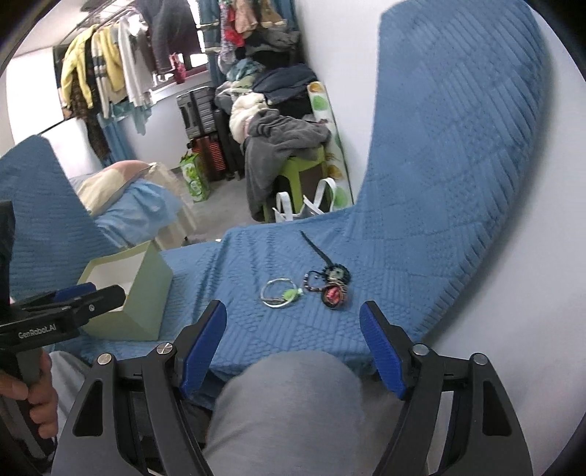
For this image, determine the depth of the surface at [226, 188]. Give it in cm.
170.1 cm

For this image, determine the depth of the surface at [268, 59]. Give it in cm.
116.3 cm

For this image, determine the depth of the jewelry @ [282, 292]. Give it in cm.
40.7 cm

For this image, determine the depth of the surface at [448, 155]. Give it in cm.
21.1 cm

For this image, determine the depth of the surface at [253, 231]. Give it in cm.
54.5 cm

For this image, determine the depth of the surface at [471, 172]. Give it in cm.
17.6 cm

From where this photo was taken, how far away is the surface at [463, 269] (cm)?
20.5 cm

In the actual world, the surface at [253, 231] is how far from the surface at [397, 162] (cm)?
36.0 cm

